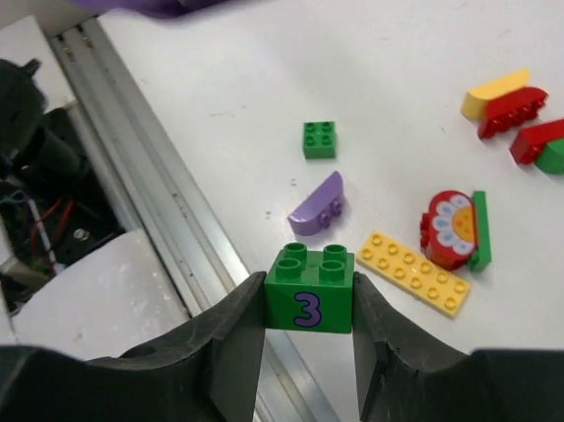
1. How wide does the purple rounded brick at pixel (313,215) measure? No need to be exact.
3cm
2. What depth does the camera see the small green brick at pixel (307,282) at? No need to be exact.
14cm
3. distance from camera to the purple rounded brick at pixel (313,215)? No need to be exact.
34cm
